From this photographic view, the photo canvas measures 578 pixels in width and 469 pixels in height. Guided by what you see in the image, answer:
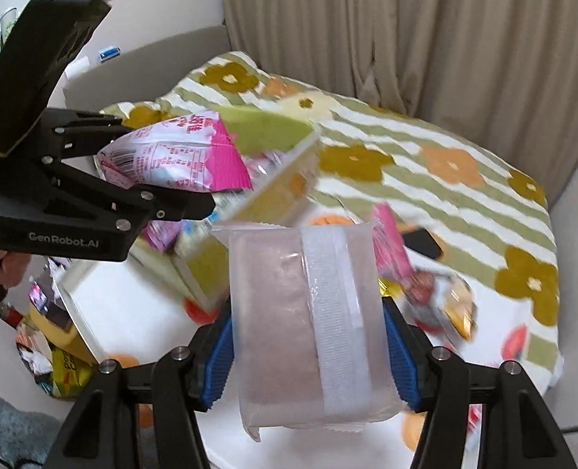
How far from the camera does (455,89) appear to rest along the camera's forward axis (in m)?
0.907

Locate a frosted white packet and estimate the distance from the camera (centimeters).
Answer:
(308, 329), 8.5 centimeters

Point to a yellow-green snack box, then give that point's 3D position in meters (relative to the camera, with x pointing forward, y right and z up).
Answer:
(265, 184), at (0.301, -0.028, 0.059)

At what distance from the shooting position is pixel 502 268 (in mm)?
542

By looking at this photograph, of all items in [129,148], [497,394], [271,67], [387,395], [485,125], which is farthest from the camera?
[271,67]

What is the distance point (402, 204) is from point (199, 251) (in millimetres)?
628

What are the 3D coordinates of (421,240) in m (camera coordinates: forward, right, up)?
(0.641, 0.355, -0.015)

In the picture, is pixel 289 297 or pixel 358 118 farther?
pixel 358 118

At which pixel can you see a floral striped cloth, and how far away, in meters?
(414, 167), 0.830 meters

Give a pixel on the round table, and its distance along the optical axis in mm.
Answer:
(146, 324), 313 mm

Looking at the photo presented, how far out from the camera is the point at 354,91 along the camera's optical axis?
1269mm

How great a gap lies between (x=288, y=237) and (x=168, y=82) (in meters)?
1.467

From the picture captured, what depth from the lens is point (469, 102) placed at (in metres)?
0.907

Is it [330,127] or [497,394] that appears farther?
[330,127]

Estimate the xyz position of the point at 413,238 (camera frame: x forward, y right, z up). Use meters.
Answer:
(0.646, 0.333, -0.011)

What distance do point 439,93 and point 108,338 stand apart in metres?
1.472

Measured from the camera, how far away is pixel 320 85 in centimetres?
140.4

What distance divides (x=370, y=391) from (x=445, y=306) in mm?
236

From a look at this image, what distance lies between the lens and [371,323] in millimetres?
87

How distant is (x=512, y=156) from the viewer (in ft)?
3.069

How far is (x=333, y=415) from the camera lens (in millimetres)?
73
